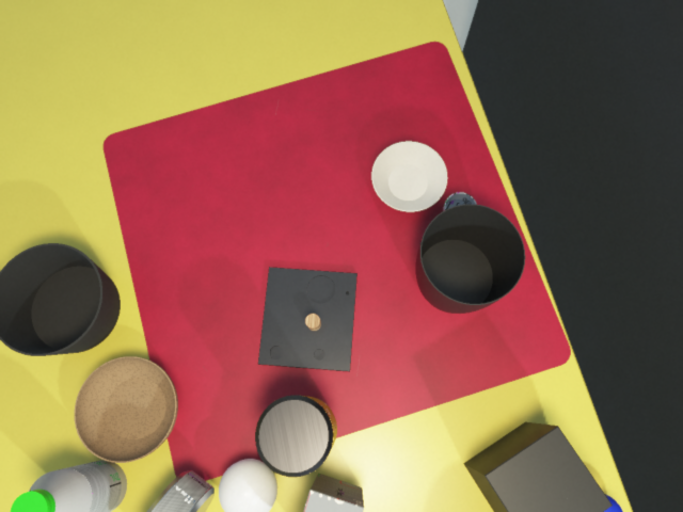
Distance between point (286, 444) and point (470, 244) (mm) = 301
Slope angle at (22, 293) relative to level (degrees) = 83
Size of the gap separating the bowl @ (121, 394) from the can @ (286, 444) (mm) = 95
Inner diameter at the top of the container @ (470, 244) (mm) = 96
